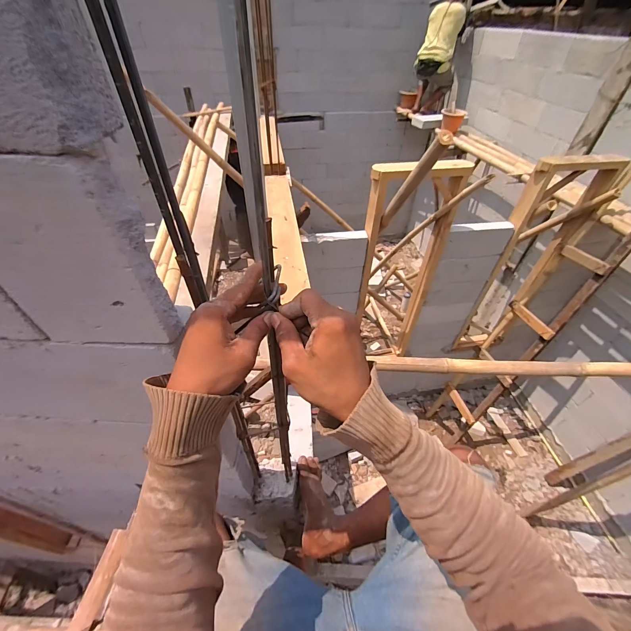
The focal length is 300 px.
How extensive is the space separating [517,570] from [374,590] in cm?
31.0

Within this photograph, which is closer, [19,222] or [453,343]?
[19,222]

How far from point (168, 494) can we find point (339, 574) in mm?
2272

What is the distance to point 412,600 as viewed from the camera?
0.455 meters

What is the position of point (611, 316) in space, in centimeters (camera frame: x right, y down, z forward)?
(198.1, 0.7, 204.0)

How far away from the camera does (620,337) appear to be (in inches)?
79.77

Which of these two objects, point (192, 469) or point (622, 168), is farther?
point (622, 168)

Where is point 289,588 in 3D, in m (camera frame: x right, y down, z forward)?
(-0.042, 0.444, 0.496)

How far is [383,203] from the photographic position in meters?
1.529

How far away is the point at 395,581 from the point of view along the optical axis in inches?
19.10

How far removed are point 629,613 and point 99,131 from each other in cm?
291.1

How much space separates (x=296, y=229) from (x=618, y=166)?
181.2cm

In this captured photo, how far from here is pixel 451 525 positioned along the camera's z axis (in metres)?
0.286

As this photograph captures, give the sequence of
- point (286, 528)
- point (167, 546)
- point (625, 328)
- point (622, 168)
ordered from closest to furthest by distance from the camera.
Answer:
point (167, 546) → point (286, 528) → point (622, 168) → point (625, 328)

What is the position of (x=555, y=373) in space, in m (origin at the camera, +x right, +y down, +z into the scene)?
(0.844, 0.205, 1.072)

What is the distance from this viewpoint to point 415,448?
0.278 m

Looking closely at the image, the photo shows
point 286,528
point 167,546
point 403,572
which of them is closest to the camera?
point 167,546

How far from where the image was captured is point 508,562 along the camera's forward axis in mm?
275

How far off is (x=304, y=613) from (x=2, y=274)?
583mm

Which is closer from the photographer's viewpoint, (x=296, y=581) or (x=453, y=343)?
(x=296, y=581)

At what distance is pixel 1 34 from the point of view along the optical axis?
0.158 meters

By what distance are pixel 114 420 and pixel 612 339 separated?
2842mm

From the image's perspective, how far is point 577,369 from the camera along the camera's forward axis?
3.487 feet
